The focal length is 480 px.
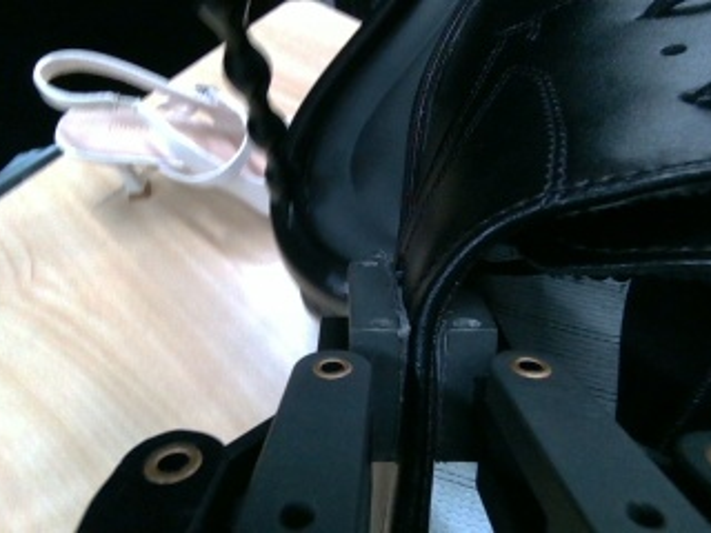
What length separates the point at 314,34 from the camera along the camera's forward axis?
17.97 inches

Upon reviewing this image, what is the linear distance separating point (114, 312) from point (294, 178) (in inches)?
7.50

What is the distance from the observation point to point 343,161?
213 mm

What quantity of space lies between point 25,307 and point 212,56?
27.2 cm

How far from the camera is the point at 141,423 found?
0.937ft

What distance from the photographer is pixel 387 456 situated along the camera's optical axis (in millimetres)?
84

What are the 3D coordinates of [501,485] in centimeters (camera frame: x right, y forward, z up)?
(2.1, 7.0, -3.2)

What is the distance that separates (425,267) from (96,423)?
0.908 feet

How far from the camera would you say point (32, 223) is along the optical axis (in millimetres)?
369

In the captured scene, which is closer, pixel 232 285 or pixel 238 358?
pixel 238 358

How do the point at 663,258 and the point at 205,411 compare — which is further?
the point at 205,411

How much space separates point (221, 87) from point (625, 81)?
40.5cm

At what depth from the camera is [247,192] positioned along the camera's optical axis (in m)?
0.324

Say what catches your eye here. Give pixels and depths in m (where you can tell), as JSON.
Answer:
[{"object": "black shoe", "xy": [614, 145], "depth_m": 0.074}, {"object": "twisted black cord", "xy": [252, 76]}]

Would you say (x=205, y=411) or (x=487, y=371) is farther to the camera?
(x=205, y=411)

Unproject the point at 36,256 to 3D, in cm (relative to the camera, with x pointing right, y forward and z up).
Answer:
(-23.2, 35.3, 0.7)

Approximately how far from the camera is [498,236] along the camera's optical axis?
0.254ft

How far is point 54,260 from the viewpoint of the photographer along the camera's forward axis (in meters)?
0.349
